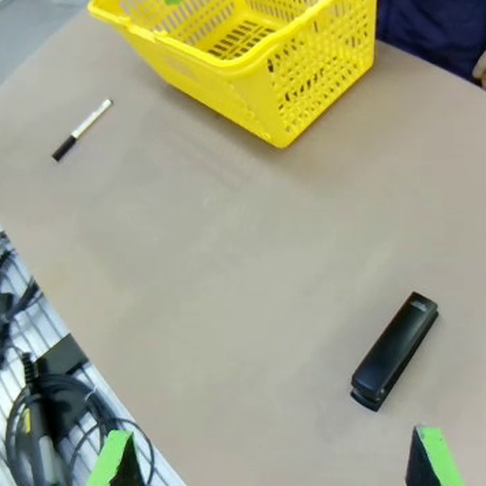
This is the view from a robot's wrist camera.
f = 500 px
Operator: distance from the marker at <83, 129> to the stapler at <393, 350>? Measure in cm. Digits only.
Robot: 68.3
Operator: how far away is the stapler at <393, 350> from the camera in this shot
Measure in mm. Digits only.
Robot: 439
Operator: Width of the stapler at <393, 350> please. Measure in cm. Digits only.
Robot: 3.3
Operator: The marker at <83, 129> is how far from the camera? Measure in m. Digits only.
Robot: 0.832
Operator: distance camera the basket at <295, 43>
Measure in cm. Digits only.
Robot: 48.1
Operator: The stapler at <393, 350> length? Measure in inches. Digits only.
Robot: 4.6
